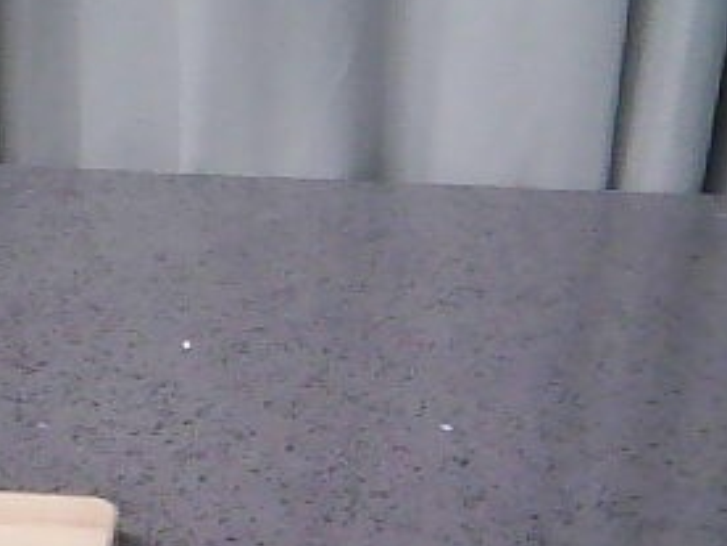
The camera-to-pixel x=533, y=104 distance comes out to 704 mm.
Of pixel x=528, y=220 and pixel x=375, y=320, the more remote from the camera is pixel x=528, y=220.
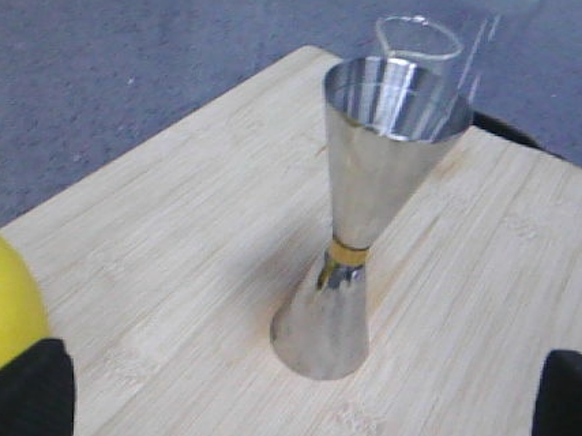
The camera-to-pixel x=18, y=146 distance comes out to 364 mm.
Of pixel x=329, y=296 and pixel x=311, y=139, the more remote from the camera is pixel x=311, y=139.
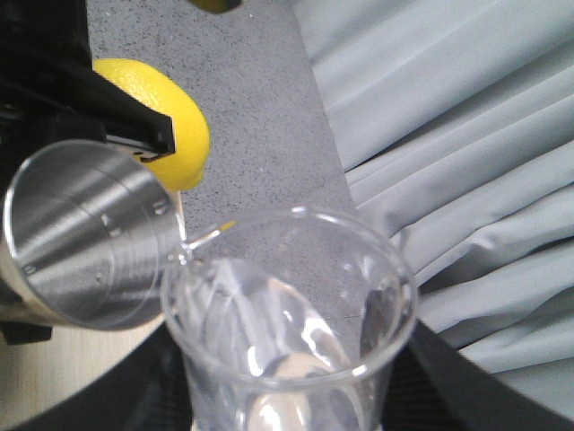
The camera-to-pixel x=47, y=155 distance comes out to 98 mm.
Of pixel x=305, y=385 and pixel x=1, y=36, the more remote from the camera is pixel x=1, y=36.
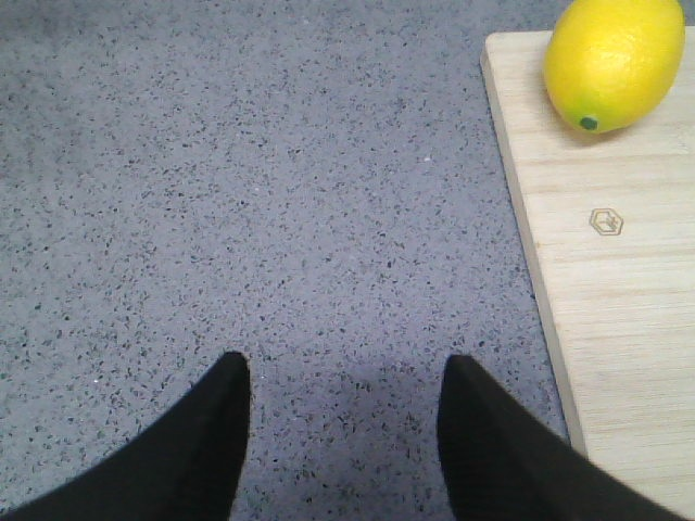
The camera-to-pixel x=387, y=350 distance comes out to 270 mm.
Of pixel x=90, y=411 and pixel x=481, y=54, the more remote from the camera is pixel x=481, y=54.
